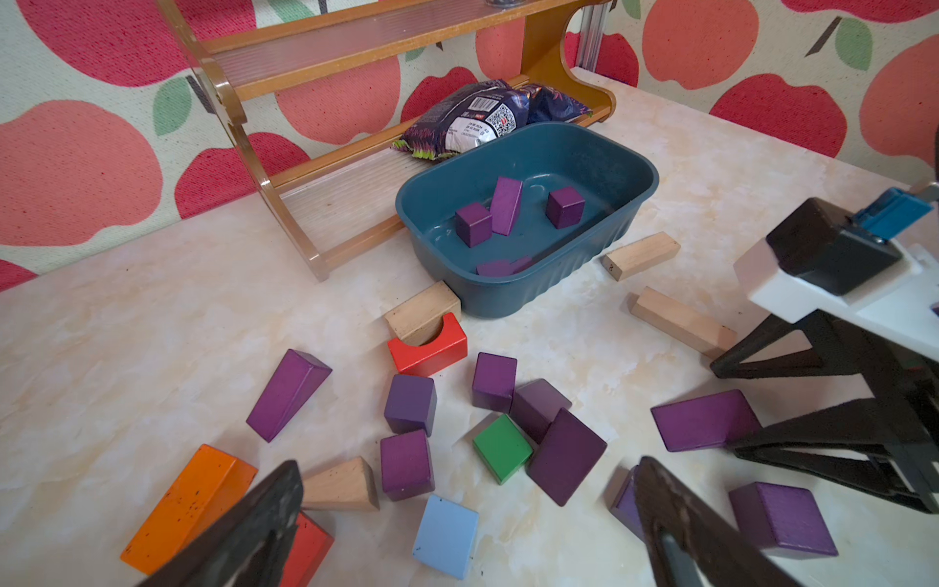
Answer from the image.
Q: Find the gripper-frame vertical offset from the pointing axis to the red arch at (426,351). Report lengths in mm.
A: down 68 mm
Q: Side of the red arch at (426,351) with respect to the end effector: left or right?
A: left
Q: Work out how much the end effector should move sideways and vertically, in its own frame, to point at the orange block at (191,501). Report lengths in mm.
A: left 160 mm and down 106 mm
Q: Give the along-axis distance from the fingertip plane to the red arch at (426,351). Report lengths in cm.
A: roughly 14.2 cm
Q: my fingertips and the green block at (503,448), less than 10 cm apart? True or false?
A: false
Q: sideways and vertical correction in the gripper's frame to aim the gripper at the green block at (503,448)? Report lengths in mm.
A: right 27 mm and down 101 mm
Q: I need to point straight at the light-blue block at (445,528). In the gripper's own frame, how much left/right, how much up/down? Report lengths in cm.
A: left 1.0 cm and down 10.5 cm
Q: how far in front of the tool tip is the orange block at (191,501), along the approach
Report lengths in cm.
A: roughly 5.7 cm
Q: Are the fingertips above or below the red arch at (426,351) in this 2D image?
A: below
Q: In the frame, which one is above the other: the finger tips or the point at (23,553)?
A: the finger tips
